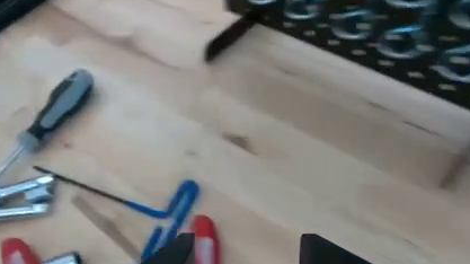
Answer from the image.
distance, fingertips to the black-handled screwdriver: 32.8 cm
